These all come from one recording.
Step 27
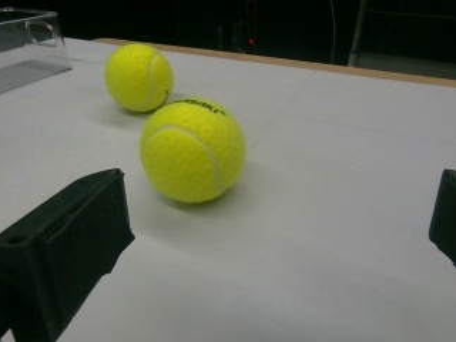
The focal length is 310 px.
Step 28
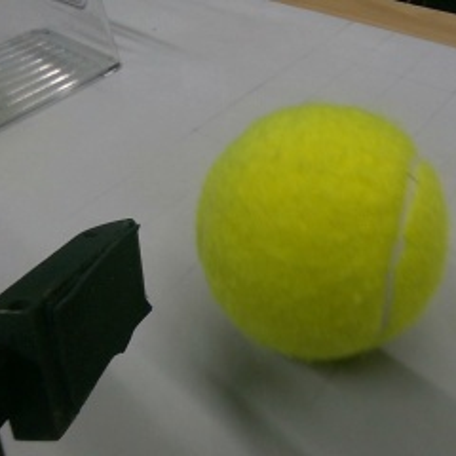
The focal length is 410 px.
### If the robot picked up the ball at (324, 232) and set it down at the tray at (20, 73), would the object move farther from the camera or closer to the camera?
farther

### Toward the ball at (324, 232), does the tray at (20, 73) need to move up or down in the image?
down

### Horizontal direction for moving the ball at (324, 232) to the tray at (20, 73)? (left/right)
left

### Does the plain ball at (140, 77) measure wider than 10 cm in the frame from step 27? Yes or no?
No

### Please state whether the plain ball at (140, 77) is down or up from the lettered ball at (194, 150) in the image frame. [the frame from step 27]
up

